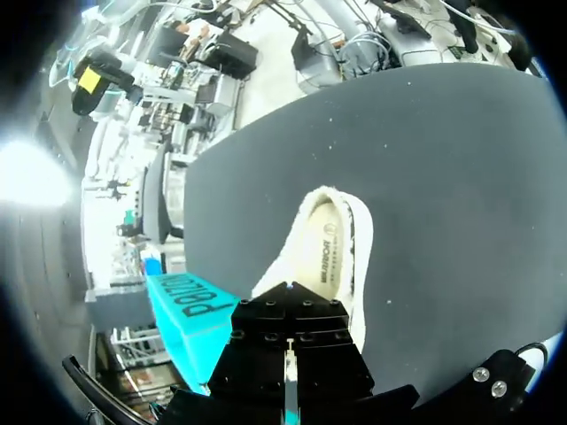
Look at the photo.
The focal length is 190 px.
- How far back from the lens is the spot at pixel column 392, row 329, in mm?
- 170 mm
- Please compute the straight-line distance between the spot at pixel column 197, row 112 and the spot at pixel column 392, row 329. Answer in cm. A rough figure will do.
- 239 cm
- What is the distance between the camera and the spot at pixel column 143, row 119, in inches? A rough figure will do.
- 86 in
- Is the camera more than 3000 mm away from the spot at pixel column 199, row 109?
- no
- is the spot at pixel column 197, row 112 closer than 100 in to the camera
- yes
